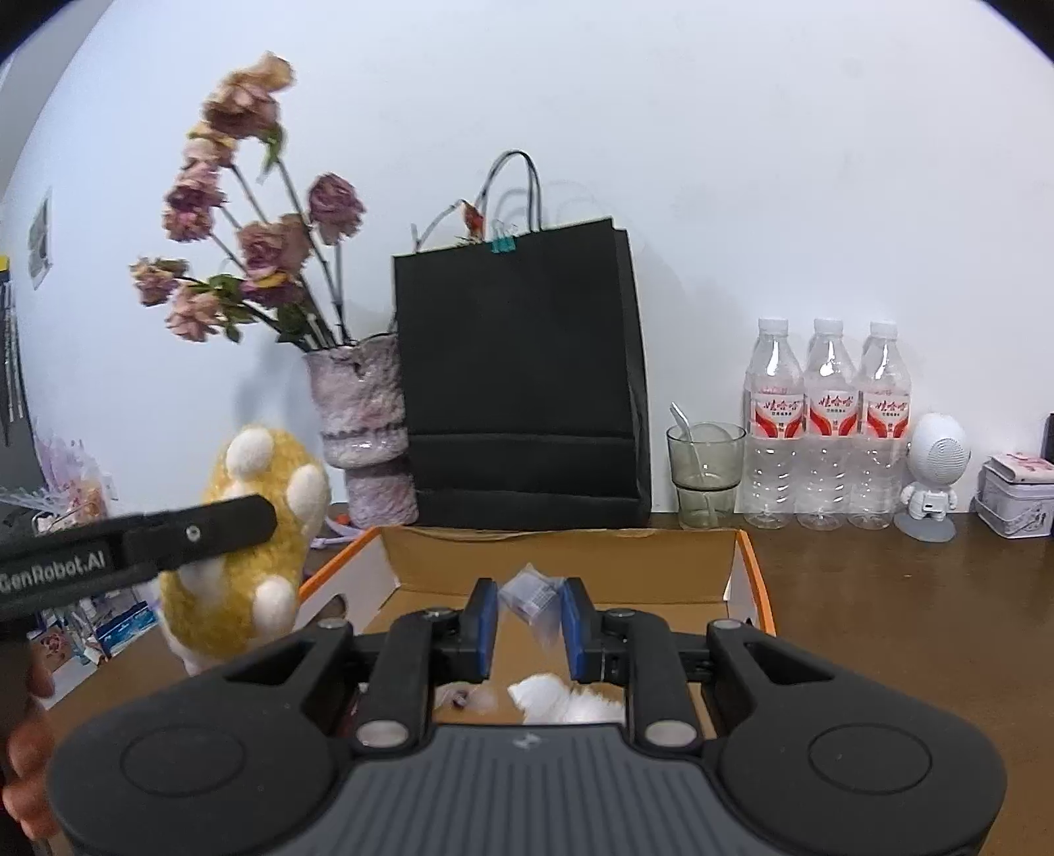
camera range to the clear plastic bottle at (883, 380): 39.6 cm
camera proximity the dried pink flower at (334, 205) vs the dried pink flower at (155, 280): The dried pink flower at (334, 205)
